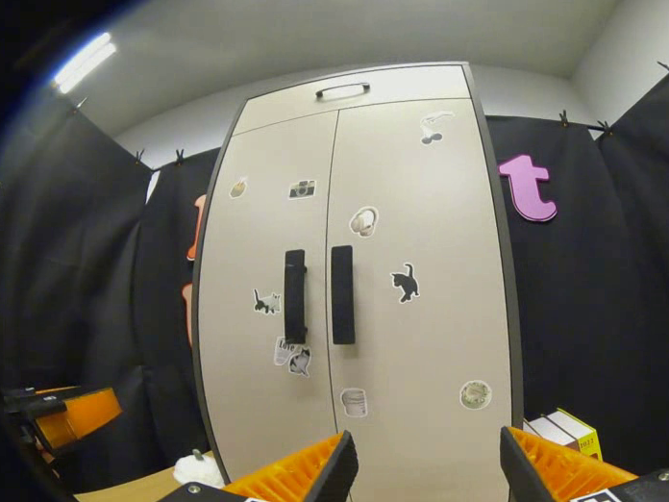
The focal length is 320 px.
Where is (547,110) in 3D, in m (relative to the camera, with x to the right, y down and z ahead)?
(1.220, -1.082, 1.411)

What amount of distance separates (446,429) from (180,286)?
1008 mm

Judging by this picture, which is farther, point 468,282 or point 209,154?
point 209,154

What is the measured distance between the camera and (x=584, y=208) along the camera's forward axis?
0.764 meters

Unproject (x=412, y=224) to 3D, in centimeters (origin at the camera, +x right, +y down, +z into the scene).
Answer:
(11.4, -4.5, 44.4)

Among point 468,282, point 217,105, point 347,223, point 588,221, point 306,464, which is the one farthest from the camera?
point 217,105

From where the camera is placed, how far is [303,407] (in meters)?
0.420

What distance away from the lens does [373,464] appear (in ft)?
1.166

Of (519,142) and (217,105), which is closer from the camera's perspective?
(519,142)

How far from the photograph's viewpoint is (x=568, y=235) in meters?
0.760

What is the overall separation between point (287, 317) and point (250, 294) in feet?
0.341

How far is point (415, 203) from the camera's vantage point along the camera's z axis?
1.486 ft

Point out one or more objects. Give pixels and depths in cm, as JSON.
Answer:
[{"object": "yellow-topped box", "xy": [568, 430], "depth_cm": 33.3}]

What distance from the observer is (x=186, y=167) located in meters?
1.259

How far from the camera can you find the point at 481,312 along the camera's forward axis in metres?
0.372

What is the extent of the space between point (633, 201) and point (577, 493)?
3.708 feet

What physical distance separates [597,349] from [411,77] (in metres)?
0.976

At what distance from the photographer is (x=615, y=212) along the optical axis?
0.705m
